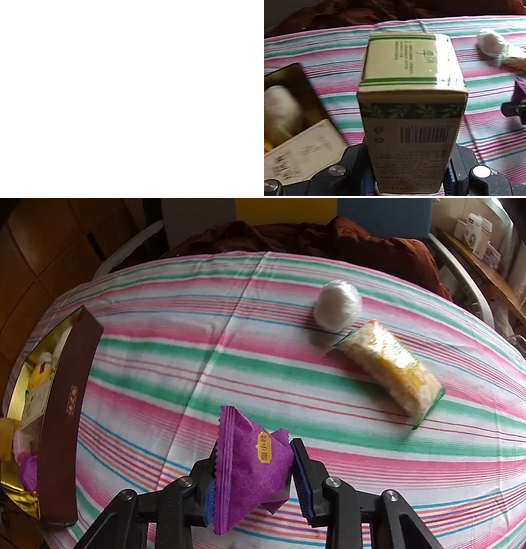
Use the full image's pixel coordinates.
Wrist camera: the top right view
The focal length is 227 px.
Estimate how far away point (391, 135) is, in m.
0.071
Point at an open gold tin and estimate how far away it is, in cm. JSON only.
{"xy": [299, 75], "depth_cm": 28.7}
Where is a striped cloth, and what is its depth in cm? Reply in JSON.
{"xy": [483, 141], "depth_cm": 25.3}
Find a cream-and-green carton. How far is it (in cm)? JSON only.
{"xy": [411, 104], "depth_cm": 6.2}
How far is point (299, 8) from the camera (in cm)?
89.1
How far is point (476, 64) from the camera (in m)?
0.369
